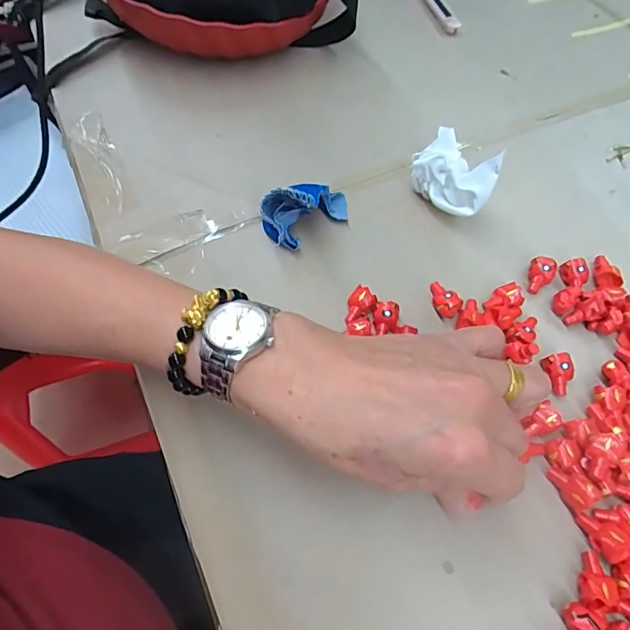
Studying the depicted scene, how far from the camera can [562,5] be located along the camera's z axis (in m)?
0.520

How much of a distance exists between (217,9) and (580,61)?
0.354 meters

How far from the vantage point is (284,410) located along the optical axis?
20.4 cm

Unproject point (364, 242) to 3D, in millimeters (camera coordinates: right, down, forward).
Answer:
(36, -52, 339)

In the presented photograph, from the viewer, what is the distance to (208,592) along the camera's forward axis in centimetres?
24.6

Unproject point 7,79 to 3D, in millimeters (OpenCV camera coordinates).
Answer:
(-454, -348, 689)

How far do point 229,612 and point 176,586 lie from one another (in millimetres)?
113

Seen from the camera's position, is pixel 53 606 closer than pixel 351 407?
No

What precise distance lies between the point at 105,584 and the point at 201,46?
424 millimetres

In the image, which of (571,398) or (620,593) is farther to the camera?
(571,398)

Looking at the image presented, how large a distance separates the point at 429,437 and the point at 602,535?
0.412ft

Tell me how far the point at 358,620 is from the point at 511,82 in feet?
1.504

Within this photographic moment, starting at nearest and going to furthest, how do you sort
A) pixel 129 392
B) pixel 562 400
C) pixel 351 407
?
1. pixel 351 407
2. pixel 562 400
3. pixel 129 392

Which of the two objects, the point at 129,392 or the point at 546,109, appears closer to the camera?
the point at 546,109

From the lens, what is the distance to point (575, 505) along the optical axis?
0.808ft

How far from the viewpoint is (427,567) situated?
0.239m

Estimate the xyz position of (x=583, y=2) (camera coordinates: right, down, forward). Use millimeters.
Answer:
(303, -353, 526)

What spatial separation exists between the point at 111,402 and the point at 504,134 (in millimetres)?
910

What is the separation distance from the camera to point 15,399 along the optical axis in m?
0.622

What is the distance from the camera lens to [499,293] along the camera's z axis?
1.005 ft

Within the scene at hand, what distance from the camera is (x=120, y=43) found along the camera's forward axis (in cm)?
46.0

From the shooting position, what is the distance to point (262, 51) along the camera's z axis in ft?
1.433

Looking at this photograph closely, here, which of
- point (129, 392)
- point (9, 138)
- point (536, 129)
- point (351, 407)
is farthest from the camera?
point (129, 392)
